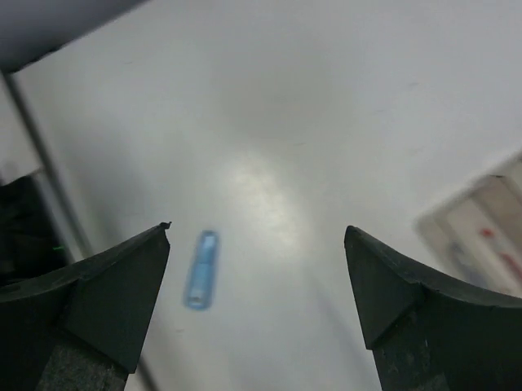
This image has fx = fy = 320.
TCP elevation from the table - 219 millimetres
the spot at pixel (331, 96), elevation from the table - 0 millimetres
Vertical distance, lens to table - 368 millimetres
